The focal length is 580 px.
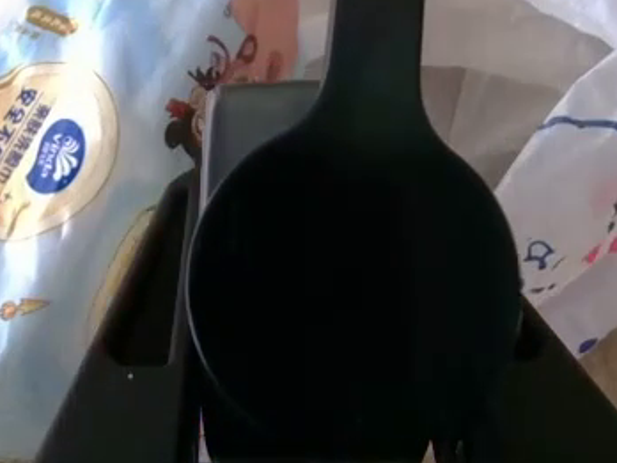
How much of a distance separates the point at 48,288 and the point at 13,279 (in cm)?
1.1

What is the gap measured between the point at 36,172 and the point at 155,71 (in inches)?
1.74

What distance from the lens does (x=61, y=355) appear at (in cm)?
15.0

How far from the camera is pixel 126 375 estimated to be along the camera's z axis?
0.079m

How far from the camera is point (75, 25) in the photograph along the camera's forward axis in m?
0.167

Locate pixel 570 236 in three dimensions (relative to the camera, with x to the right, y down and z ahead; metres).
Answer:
(0.063, 0.001, 0.148)

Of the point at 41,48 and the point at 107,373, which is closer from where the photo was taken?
the point at 107,373

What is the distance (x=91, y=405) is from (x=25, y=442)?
9.2cm

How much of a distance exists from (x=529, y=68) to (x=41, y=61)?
177mm

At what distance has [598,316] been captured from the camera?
0.197 meters

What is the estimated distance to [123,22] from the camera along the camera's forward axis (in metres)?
0.164

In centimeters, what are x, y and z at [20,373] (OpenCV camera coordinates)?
(-7.4, 3.6, 14.2)

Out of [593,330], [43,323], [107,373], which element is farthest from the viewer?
[593,330]

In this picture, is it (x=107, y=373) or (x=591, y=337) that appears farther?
(x=591, y=337)

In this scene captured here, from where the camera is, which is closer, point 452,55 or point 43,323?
point 43,323

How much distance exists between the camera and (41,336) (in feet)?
0.473

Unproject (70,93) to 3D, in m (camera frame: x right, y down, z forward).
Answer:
(-0.069, -0.040, 0.160)

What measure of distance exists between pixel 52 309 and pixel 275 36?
0.380 feet

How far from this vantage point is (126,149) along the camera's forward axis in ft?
0.508

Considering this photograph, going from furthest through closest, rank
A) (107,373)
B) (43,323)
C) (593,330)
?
(593,330)
(43,323)
(107,373)

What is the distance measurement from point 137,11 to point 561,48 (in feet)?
0.513

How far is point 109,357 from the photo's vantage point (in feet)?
0.264

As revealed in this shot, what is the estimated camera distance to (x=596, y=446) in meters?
0.076
